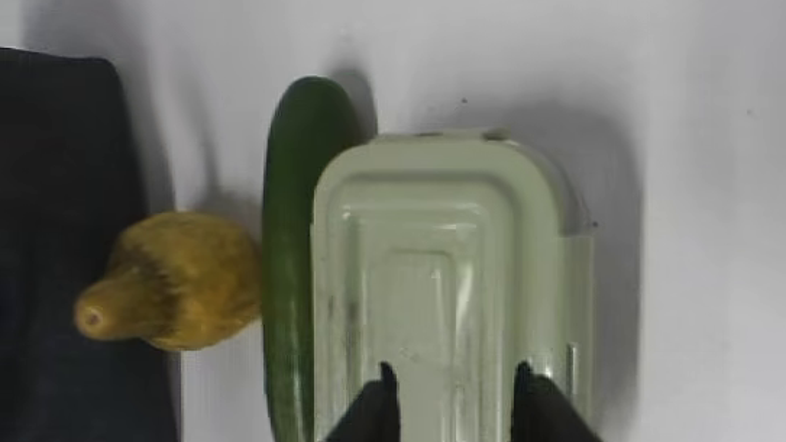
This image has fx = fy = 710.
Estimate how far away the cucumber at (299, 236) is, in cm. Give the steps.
Physical span ~ 15.0 cm
Endpoints: (270, 424), (324, 79)
Apparent span = sqrt((324 - 270)**2 + (424 - 79)**2) = 349 px
Distance = focal length * physical span / apparent span = 710 * 15.0 / 349 = 30.5 cm
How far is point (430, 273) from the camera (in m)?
0.23
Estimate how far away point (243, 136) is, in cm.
36.2
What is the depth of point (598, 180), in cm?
25.9
